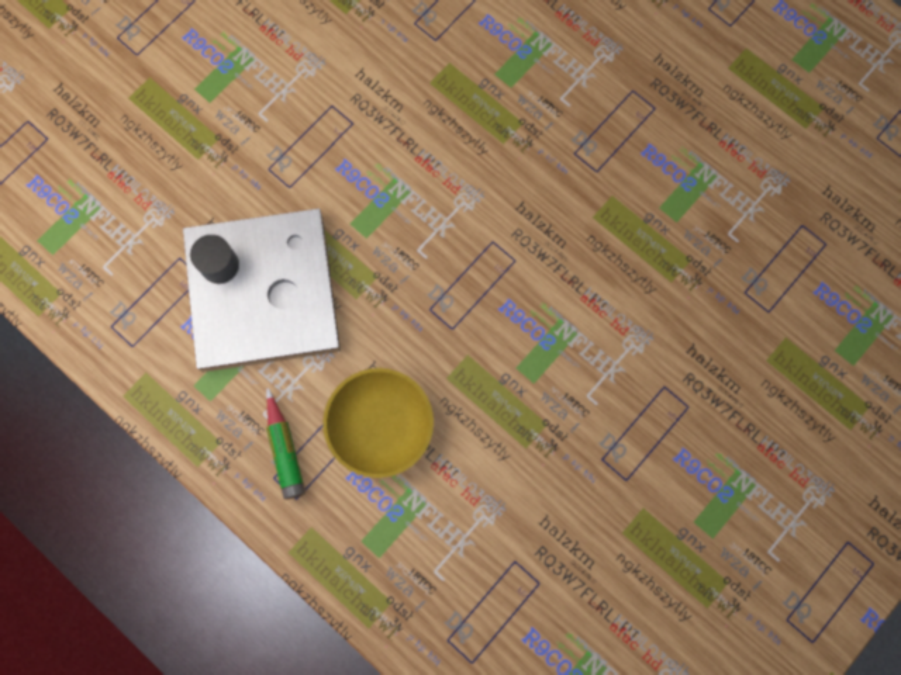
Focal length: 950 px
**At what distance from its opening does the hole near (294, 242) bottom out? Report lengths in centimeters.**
0.7 cm.

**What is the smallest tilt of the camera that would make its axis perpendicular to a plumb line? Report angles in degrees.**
78 deg.

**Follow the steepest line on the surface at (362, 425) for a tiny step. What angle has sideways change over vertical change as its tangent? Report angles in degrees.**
90 deg.

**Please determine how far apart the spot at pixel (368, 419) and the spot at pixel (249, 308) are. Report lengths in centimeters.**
12.7 cm.

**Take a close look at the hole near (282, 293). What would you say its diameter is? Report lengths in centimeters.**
2.5 cm.

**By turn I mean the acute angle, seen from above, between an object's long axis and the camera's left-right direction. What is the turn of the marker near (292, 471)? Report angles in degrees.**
74 deg.

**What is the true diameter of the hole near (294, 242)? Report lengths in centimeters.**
1.3 cm.

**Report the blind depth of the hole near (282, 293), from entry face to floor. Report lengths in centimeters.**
1.2 cm.

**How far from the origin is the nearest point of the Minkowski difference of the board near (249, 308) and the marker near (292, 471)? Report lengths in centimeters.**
2.3 cm.

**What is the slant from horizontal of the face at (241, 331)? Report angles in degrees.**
0 deg.

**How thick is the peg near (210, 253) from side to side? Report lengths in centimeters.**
3.2 cm.

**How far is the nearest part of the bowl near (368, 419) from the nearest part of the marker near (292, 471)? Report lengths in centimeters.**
2.7 cm.

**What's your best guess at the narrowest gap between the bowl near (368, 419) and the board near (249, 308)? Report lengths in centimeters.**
2.6 cm.

